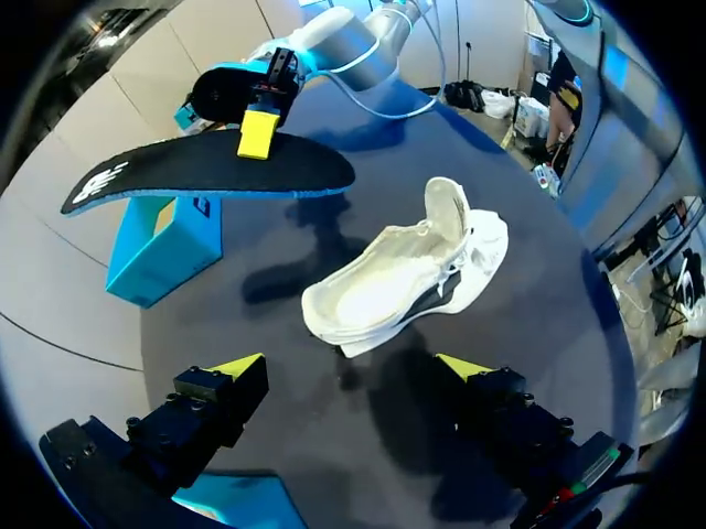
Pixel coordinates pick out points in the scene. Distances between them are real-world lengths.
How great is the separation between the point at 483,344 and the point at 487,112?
91.40 inches

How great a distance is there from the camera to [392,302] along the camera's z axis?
0.280 meters

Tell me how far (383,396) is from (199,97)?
1.330ft

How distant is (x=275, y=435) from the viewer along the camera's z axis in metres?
0.265

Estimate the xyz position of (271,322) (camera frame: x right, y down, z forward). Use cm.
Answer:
(-12.1, 8.1, 34.0)

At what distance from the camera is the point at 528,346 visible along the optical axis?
0.241 metres

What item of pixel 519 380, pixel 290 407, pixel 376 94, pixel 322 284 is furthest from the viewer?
pixel 376 94

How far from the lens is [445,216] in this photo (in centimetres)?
21.1

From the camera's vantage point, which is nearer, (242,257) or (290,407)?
(290,407)

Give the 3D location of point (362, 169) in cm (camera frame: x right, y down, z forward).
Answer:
(2.3, -19.9, 43.0)

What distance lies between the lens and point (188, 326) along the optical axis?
0.372m

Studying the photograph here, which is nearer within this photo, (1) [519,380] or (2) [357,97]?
(1) [519,380]

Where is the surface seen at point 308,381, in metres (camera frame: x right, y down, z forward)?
(-0.058, 0.154, 0.292)

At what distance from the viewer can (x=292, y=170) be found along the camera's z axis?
141mm

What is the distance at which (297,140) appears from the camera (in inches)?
6.69

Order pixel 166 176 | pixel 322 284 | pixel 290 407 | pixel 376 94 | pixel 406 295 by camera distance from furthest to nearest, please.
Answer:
1. pixel 376 94
2. pixel 290 407
3. pixel 322 284
4. pixel 406 295
5. pixel 166 176

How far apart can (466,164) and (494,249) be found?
24.6 cm

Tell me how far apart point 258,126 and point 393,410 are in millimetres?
327

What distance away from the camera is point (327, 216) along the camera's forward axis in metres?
0.399

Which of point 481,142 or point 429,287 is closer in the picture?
point 429,287

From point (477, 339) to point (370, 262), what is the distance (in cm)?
17.7

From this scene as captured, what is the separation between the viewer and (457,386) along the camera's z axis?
0.082 m

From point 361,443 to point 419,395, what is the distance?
10.1 cm
